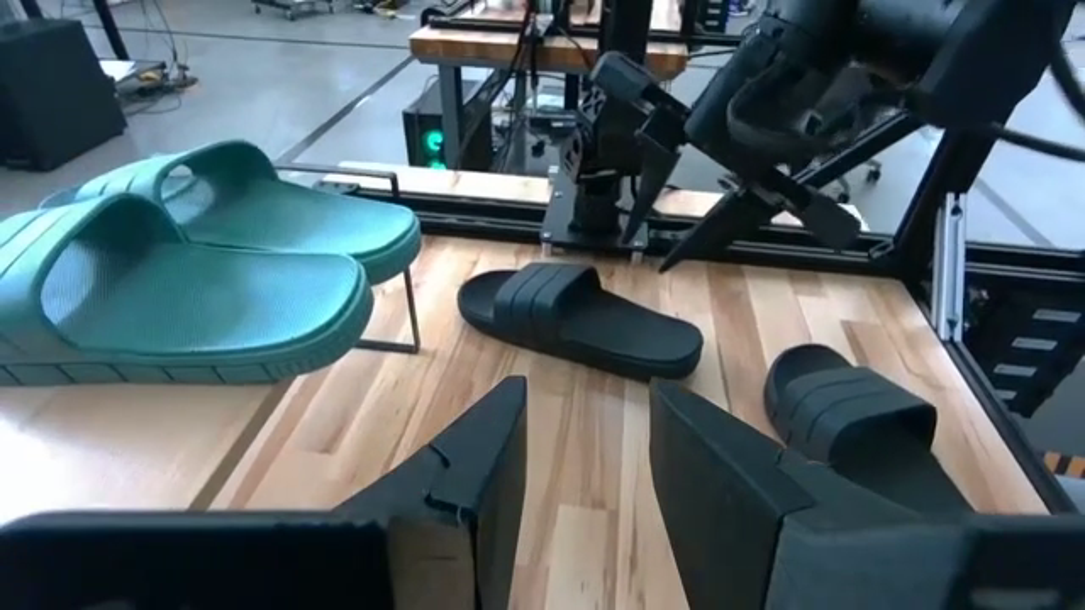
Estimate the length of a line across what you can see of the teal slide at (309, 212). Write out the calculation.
Actual size ≈ 20.4 cm
Endpoints: (117, 167), (421, 239)
Apparent size = √((421 − 117)² + (239 − 167)²) = 312 px
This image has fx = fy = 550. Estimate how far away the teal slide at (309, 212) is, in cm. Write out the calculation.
Distance from the camera = focal length × actual size / apparent size = 550 × 20.4 / 312 = 36.0 cm
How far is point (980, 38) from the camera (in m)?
0.26
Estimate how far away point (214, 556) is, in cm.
3.5
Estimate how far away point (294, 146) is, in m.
2.99
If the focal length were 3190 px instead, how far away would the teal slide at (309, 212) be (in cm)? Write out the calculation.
Distance from the camera = focal length × actual size / apparent size = 3190 × 20.4 / 312 = 208.6 cm
